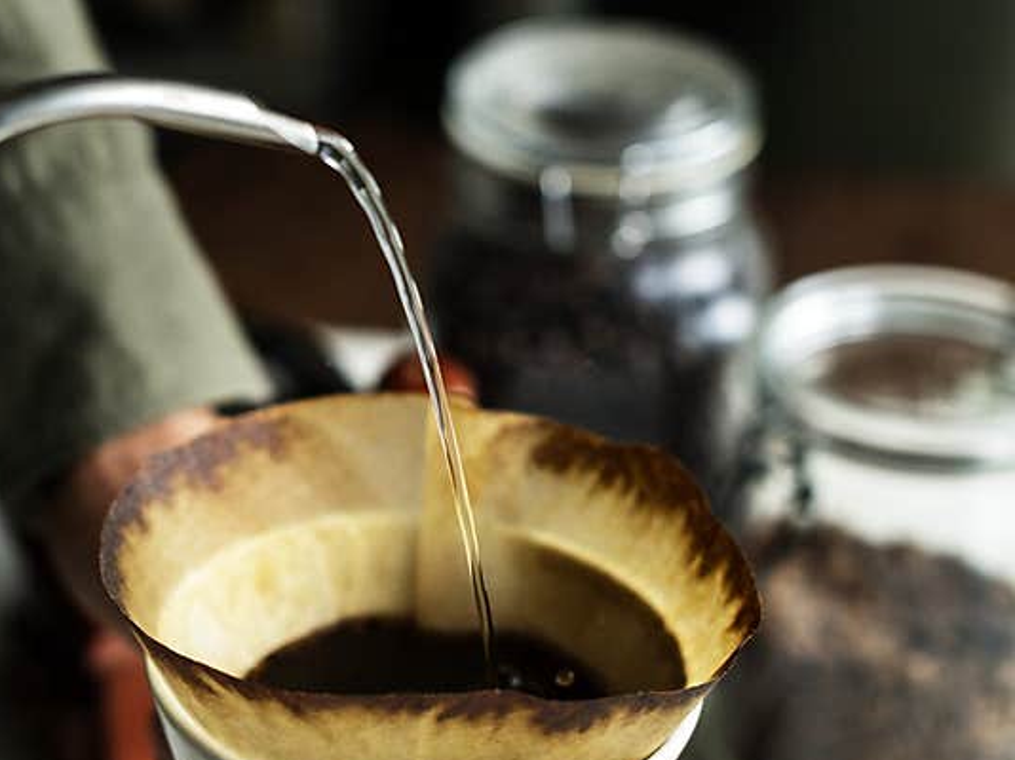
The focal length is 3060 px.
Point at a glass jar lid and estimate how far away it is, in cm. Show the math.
Pixel: (603, 107)
Endpoints: (447, 92), (759, 126)
Size in the image = sqrt((759 - 447)^2 + (126 - 92)^2) = 314 px
Physical size: about 9.4 cm
Depth = focal length * physical size / size in the image = 3060 * 9.4 / 314 = 91.6 cm
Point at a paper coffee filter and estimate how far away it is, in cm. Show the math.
Pixel: (400, 553)
Endpoints: (103, 565), (753, 622)
Size in the image = sqrt((753 - 103)^2 + (622 - 565)^2) = 652 px
Physical size: about 13.3 cm
Depth = focal length * physical size / size in the image = 3060 * 13.3 / 652 = 62.4 cm
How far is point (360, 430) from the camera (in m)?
0.641
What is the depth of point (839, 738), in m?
0.782
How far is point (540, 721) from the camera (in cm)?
56.8
